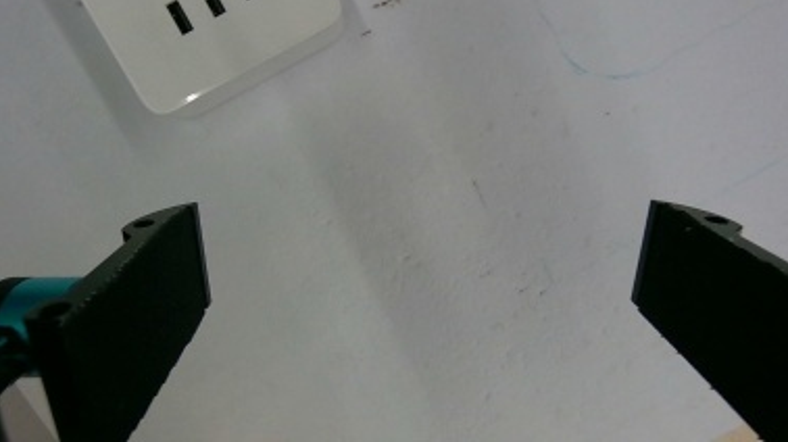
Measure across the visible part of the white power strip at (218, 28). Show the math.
Real span ≈ 9.0 cm
Endpoints: (99, 28), (340, 28)
Apparent span = 340 - 99 = 241 px
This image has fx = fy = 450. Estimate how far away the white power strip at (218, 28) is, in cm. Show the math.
Depth = focal length * real span / apparent span = 450 * 9.0 / 241 = 16.8 cm
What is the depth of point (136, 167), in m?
0.204
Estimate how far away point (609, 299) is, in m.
0.222
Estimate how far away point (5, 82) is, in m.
0.197
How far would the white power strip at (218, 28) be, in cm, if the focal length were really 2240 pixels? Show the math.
Depth = focal length * real span / apparent span = 2240 * 9.0 / 241 = 83.7 cm
